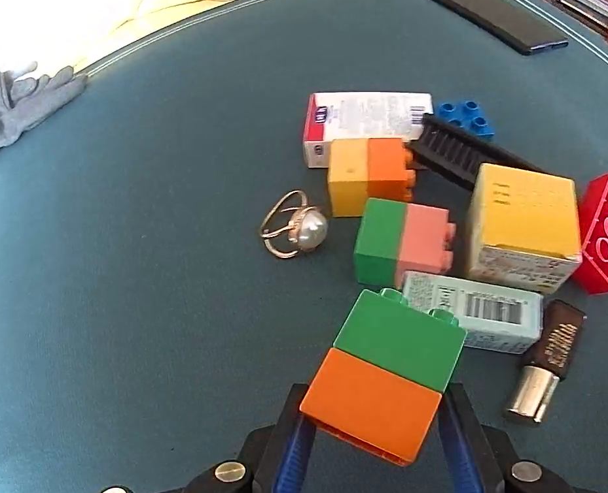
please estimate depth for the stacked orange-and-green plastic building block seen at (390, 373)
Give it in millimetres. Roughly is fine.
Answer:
95 millimetres
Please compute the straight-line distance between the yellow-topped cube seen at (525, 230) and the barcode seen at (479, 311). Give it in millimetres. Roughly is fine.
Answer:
40 millimetres
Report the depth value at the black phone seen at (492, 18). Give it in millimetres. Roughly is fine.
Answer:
330 millimetres
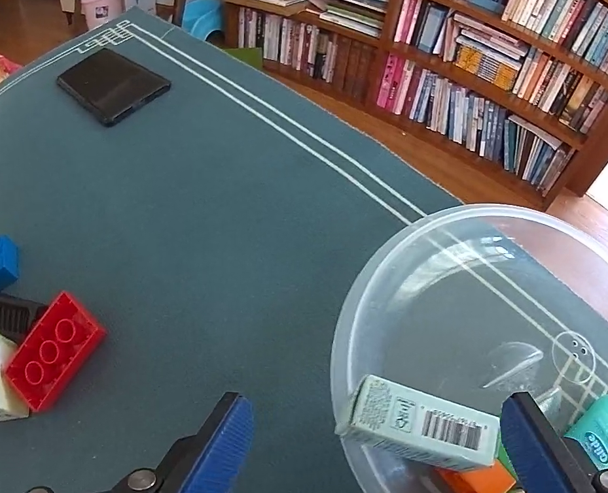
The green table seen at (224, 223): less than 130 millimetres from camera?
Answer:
no
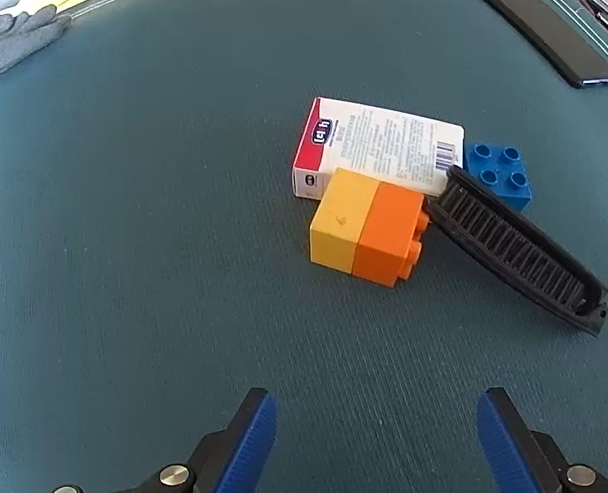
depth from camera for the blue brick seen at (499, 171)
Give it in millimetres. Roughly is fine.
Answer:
176 millimetres
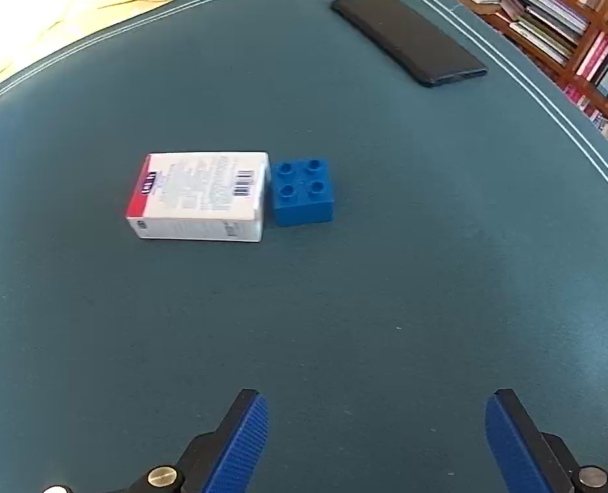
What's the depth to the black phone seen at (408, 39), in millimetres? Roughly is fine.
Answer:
329 millimetres
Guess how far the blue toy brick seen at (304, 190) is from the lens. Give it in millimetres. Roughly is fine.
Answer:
218 millimetres
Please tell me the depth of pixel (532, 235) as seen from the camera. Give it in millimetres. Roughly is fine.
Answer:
228 millimetres
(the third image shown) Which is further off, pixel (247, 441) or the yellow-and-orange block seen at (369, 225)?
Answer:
the yellow-and-orange block seen at (369, 225)
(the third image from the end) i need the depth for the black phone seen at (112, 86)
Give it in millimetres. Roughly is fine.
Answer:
364 millimetres
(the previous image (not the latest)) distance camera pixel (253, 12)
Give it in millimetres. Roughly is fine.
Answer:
272 millimetres
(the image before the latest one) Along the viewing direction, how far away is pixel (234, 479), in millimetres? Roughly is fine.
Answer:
79 millimetres
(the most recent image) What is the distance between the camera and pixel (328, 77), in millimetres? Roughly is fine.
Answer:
304 millimetres
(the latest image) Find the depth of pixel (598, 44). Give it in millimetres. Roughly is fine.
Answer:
962 millimetres
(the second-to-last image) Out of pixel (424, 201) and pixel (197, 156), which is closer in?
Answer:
pixel (424, 201)
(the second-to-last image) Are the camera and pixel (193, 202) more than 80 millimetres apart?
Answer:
yes
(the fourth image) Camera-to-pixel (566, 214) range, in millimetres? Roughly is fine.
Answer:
240 millimetres
